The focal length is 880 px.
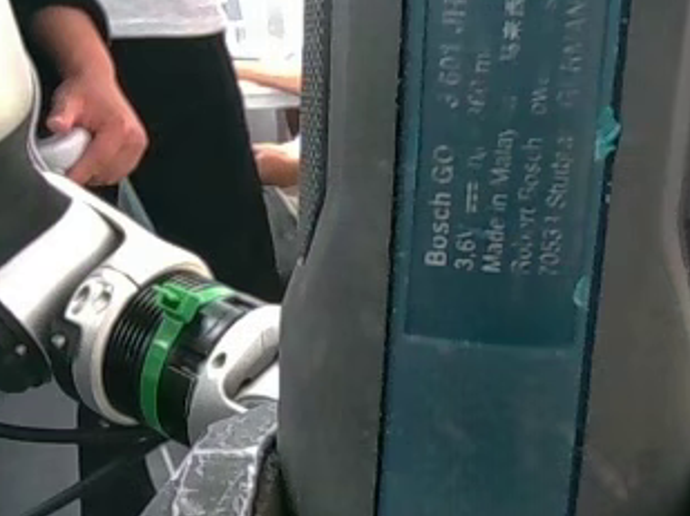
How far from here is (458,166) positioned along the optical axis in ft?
0.20

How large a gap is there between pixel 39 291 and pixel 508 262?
10.72 inches

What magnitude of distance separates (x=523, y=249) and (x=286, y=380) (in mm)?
24

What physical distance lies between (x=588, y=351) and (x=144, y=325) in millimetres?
243

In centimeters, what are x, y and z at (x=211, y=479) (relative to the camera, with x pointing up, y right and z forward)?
(-1.9, -1.1, 7.5)

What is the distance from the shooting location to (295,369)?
7.2 cm

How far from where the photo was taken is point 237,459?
7.8cm

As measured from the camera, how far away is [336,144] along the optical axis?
6.7 centimetres

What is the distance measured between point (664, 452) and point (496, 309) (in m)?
0.02

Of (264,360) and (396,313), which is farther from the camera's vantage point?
(264,360)

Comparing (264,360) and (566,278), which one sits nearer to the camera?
(566,278)

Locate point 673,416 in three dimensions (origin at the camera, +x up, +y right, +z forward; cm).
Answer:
(-1.3, 2.6, 6.7)

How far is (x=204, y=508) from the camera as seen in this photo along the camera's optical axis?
7.1 centimetres

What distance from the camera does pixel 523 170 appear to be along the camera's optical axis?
0.202ft

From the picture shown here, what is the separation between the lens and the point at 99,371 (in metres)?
0.30

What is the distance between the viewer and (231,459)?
0.257 ft

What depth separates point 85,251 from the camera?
0.32 m

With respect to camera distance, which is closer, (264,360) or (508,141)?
(508,141)

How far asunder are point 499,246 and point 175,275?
0.26 m

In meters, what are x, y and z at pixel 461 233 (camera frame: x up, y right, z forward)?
(0.002, 0.008, 0.063)
